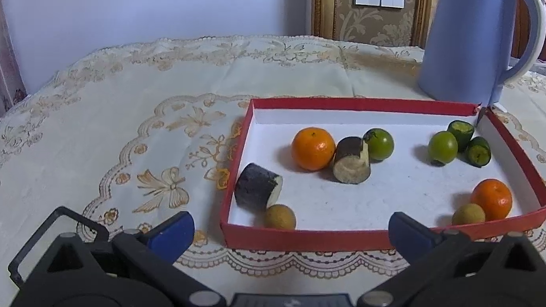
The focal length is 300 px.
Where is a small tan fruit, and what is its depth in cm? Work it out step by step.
Position in the image: (281, 218)
Opposite edges: (266, 215), (295, 218)
Span in the image = √((295 − 266)² + (218 − 215)²) = 29 px
Actual span ≈ 2.3 cm
Depth = focal length × actual span / span in the image = 300 × 2.3 / 29 = 23.8 cm
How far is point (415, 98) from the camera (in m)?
0.436
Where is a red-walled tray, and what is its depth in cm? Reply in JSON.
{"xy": [301, 241], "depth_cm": 20.7}
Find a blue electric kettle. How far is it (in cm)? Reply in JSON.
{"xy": [475, 35], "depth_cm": 34.6}
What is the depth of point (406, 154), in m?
0.315
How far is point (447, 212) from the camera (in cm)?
24.8
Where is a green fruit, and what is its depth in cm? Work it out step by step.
Position in the image: (380, 144)
Opposite edges: (375, 127), (384, 159)
Span in the image = √((384 − 375)² + (159 − 127)²) = 33 px
Actual span ≈ 3.4 cm
Depth = focal length × actual span / span in the image = 300 × 3.4 / 33 = 30.9 cm
